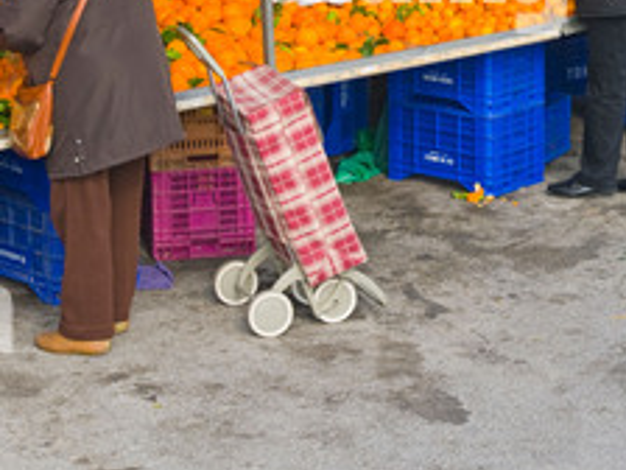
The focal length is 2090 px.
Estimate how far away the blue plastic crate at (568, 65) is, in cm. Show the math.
Edge pixels: (574, 33), (574, 98)
Real size: about 33.1 cm
Size in the image = 98 - 33 = 65 px
Distance from the camera = focal length * real size / size in the image = 2090 * 33.1 / 65 = 1064.3 cm
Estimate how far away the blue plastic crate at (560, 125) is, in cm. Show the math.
Edge pixels: (558, 93), (558, 160)
Real size: about 32.2 cm
Size in the image = 160 - 93 = 67 px
Distance from the camera = focal length * real size / size in the image = 2090 * 32.2 / 67 = 1004.4 cm
